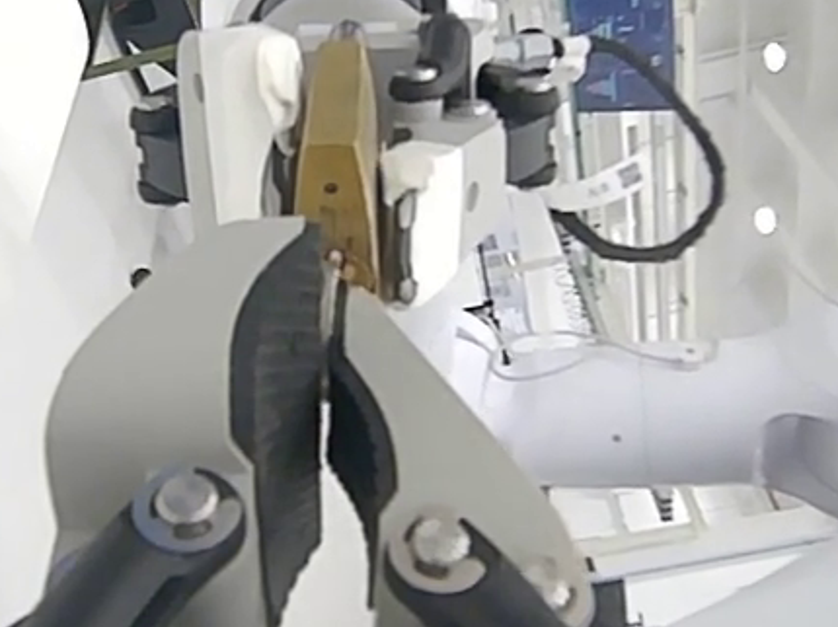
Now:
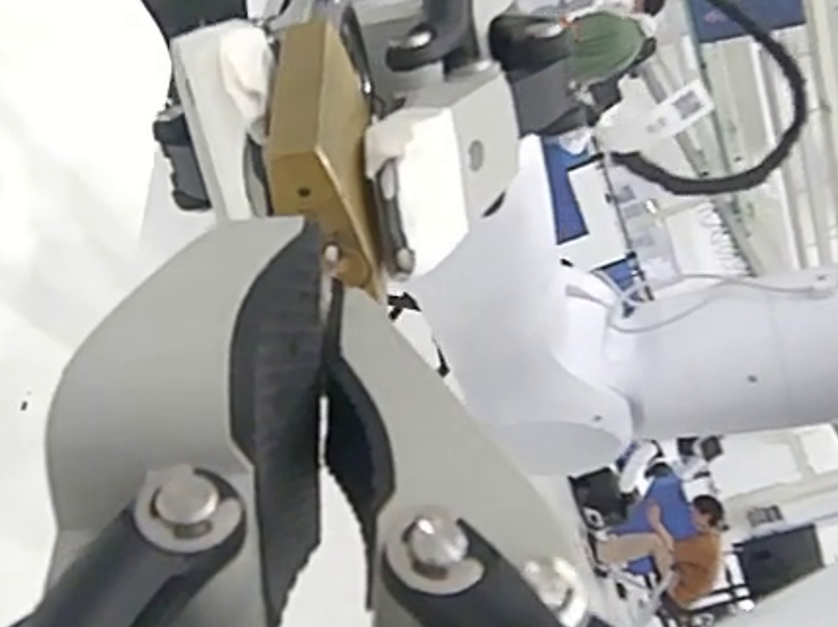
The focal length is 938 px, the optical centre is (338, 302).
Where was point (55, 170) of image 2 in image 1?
out of view
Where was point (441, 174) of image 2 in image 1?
[447, 211]
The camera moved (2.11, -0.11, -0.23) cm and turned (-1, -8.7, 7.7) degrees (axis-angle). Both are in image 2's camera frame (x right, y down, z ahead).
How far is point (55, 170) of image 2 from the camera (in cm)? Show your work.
In image 1: out of view, so can't triangulate
Estimated depth ~ 48.2 cm
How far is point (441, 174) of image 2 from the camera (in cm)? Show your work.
In image 1: (447, 211)
Lens distortion: small
Corrected for the turn = (447, 211) rotated by (1, 8.7, -7.7) degrees = (580, 168)
Parallax in x = 580 - 441 = 139 px
Pixels from centre = 580 - 338 = 242 px
Depth = (focal length * move right - pixels from centre * move ahead) / parallax = (938 * 2.11 - 242 * (-0.23)) / 139 = (1979.18 - (-55.66)) / 139 = 2034.84 / 139 = 14.6 cm
